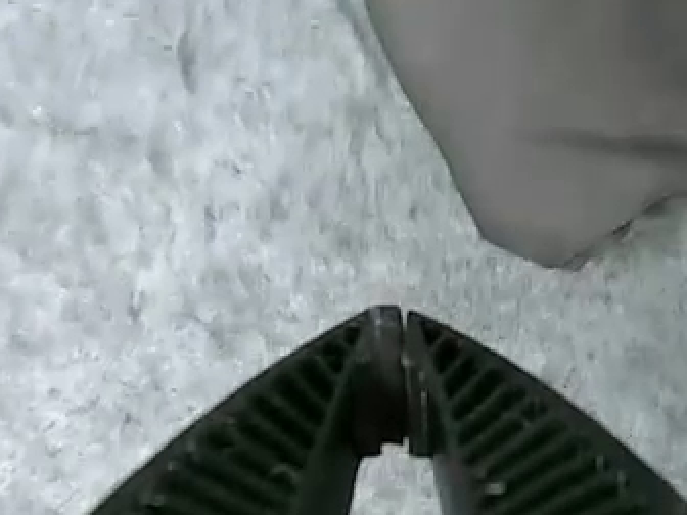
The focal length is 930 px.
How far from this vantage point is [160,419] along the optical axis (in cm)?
24.4

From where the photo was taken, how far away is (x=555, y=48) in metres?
0.216

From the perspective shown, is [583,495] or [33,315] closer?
[583,495]

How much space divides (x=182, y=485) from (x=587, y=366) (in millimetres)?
159

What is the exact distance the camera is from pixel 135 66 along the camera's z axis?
22.2 cm

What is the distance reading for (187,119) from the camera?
0.734ft

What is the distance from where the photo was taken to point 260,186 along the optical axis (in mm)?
227

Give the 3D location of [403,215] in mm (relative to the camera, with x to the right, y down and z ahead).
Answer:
(15, -10, 227)

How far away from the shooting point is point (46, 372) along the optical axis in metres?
0.242

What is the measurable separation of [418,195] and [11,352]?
4.21 inches

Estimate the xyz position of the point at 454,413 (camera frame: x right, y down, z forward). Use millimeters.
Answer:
(13, 18, 107)

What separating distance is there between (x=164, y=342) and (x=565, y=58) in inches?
4.74

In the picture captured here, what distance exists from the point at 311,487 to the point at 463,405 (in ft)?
0.067

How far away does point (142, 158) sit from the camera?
0.745 ft

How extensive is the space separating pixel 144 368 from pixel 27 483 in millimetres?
42

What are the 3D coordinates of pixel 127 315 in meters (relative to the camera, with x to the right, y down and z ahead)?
(-0.052, 0.014, 0.237)

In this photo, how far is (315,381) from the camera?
0.381ft

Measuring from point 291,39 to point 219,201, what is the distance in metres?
0.043

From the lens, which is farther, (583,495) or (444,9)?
(444,9)

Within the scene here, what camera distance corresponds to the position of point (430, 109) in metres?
0.221
